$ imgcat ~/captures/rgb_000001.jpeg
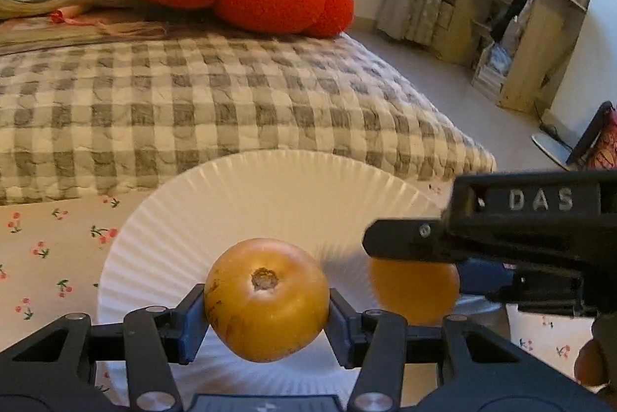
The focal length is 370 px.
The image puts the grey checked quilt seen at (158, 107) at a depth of 25 centimeters.
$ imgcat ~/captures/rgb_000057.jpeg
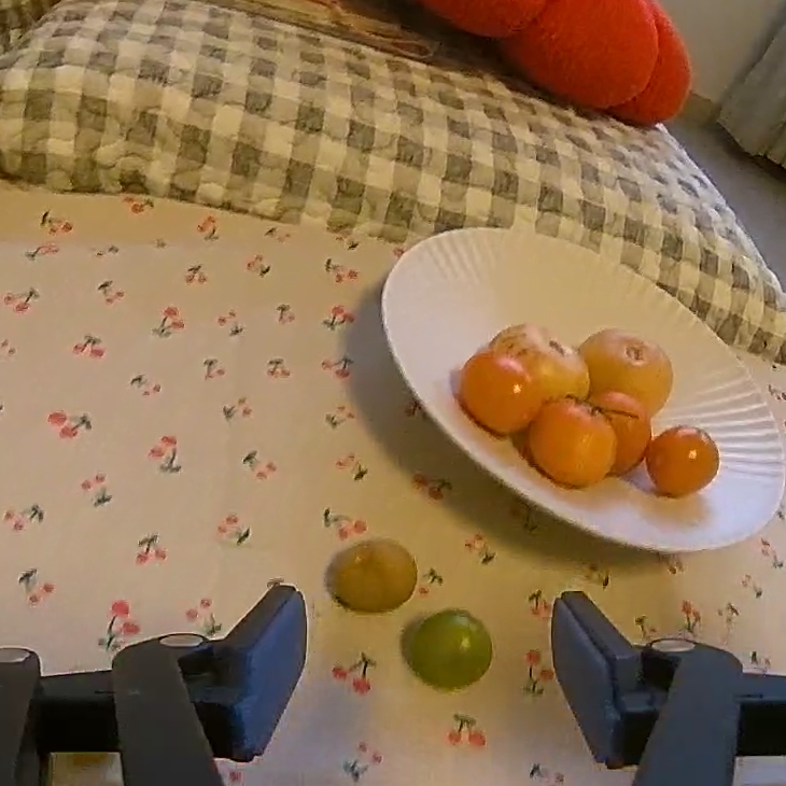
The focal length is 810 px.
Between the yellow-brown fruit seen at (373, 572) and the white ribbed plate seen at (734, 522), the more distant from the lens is the white ribbed plate.
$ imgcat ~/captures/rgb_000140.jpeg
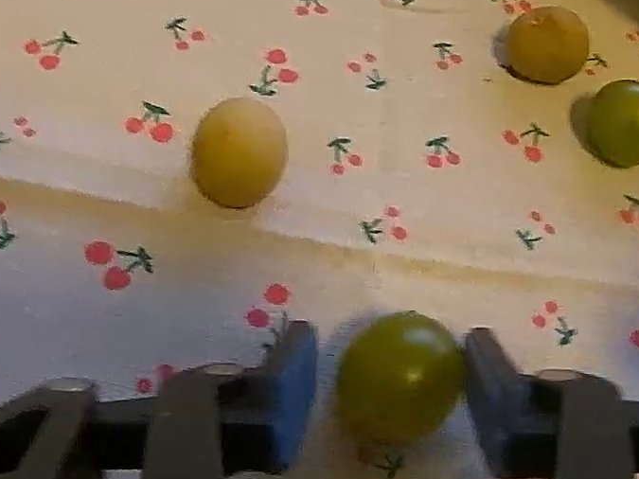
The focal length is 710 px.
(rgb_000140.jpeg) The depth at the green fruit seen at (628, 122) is 22 centimeters.
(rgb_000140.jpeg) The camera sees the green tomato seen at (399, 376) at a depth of 14 centimeters.
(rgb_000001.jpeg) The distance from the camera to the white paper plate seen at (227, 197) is 22 centimeters.
